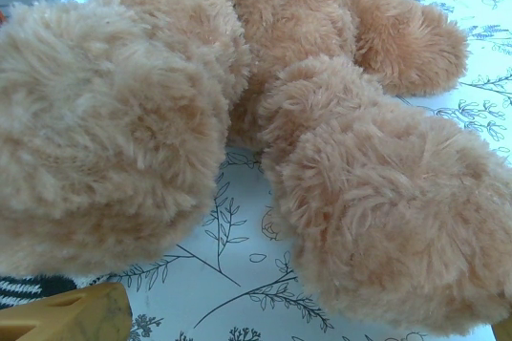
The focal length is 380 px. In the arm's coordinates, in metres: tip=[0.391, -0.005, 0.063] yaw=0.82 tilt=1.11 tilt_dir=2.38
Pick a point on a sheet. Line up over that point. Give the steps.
Sheet: pixel (224, 316)
Where the gripper would land: (309, 299)
Gap right in the image ~ -0.032 m
Gap up in the image ~ 0.012 m, ignoring height (the point only appears below the landing spot because of the viewpoint)
Image right, in the arm's axes = (cos(yaw), sin(yaw)) = (cos(0.82), sin(0.82)) = (0.682, 0.731)
Image up, in the arm's axes = (-sin(yaw), cos(yaw)) = (-0.731, 0.682)
Move = gap right * image right + gap up * image up = -0.032 * (0.682, 0.731) + 0.012 * (-0.731, 0.682) = (-0.031, -0.015) m
Goal = tip + move = (0.391, -0.005) + (-0.031, -0.015) = (0.360, -0.020) m
Length of the move = sqrt((-0.031)**2 + (-0.015)**2) = 0.034 m
Lined up to begin with (within 0.02 m)? 0.034 >= 0.02, so no
